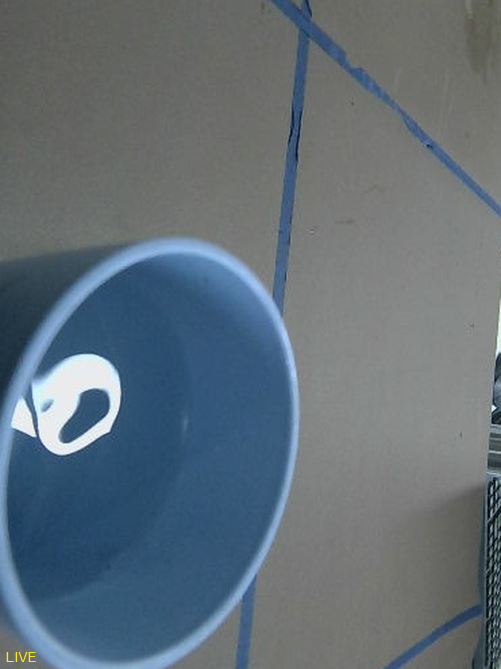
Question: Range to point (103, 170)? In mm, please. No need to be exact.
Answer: 231

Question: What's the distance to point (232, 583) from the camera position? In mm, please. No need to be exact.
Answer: 140

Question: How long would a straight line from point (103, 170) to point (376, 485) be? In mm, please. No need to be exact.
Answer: 297

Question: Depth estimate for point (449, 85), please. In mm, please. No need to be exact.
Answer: 504

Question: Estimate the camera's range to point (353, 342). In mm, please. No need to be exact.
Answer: 396

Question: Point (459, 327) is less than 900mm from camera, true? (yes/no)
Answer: Yes

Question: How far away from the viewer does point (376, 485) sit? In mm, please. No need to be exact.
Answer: 433

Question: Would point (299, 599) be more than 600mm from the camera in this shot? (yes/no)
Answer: No

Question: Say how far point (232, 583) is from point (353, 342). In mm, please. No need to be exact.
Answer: 270

